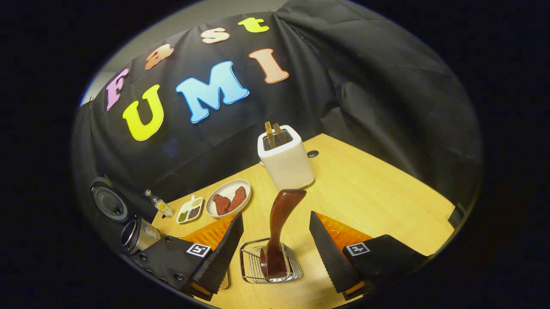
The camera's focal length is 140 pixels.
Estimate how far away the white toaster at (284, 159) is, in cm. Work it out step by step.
Actual span ≈ 11.6 cm
Endpoints: (264, 167), (305, 151)
Apparent span = √((305 - 264)² + (167 - 151)²) = 44 px
Distance = focal length · actual span / apparent span = 140 · 11.6 / 44 = 36.9 cm
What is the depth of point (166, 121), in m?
0.573
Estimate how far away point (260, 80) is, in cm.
69.7
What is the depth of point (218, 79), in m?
0.617
